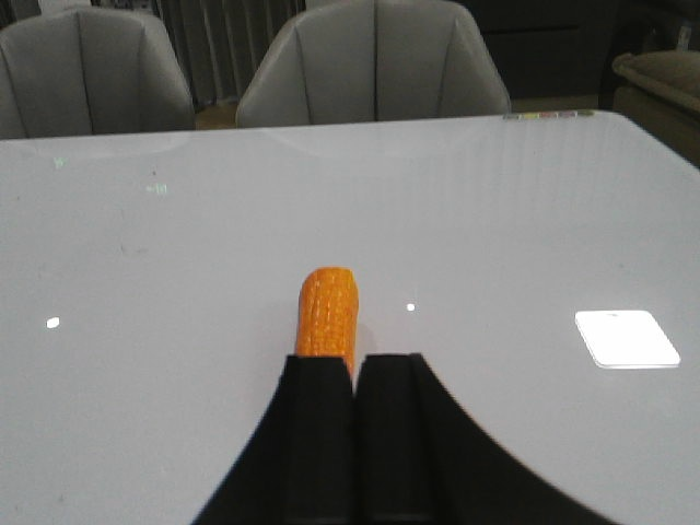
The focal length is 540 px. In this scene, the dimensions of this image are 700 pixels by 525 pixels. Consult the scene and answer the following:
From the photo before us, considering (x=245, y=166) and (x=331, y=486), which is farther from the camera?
(x=245, y=166)

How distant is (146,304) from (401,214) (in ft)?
0.901

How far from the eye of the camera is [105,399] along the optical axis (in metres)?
0.361

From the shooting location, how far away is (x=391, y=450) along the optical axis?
0.084 meters

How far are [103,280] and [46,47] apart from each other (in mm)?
858

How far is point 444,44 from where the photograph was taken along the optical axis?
3.113ft

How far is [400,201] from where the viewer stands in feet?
2.013

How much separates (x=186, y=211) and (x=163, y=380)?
0.928ft

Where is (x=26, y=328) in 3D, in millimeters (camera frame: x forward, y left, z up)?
(434, 255, -63)

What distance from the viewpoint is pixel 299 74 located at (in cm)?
99.8

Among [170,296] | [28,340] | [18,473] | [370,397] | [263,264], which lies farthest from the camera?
[263,264]

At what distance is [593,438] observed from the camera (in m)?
0.315

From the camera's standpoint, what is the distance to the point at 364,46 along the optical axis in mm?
1006

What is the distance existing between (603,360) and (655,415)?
0.168 feet

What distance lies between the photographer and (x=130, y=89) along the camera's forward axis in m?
1.121

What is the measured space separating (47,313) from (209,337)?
0.148 meters

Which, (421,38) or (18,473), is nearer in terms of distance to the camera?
(18,473)

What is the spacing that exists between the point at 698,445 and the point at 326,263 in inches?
12.16

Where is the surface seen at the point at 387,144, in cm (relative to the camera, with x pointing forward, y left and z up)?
(78.3, -6.0, 15.3)

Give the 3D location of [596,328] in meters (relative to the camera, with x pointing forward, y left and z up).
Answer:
(0.401, -0.185, -0.058)

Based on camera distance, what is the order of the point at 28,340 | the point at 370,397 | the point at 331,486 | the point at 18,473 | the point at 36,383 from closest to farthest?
the point at 331,486 → the point at 370,397 → the point at 18,473 → the point at 36,383 → the point at 28,340

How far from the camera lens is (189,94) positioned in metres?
1.066

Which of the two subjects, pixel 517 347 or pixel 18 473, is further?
pixel 517 347
